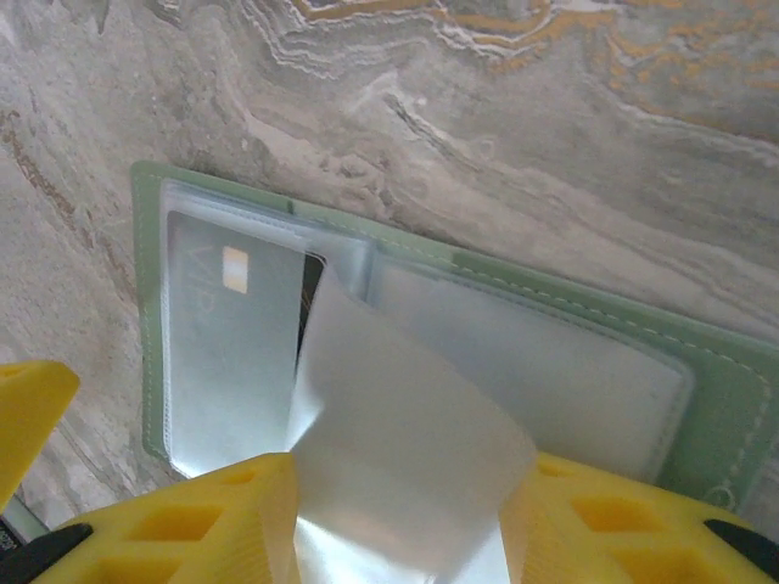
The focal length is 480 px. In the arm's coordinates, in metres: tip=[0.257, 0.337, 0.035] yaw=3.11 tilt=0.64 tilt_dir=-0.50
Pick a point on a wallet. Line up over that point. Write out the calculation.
Wallet: pixel (628, 388)
Spot straight below the gripper: (412, 459)
Gap right in the image ≈ 0.037 m
Gap up in the image ≈ 0.018 m
Image right, in the arm's axes = (cos(yaw), sin(yaw)) = (cos(3.11), sin(3.11)) = (-1.000, 0.032)
Image up, in the arm's axes = (-sin(yaw), cos(yaw)) = (-0.032, -1.000)
Move = gap right × image right + gap up × image up = 0.037 × (-1.000, 0.032) + 0.018 × (-0.032, -1.000) = (-0.038, -0.017) m
Goal = tip + move = (0.257, 0.337) + (-0.038, -0.017) = (0.219, 0.320) m
Distance to move = √((-0.038)² + (-0.017)²) = 0.042 m
Already lined up (within 0.02 m)? 0.042 ≥ 0.02, so no
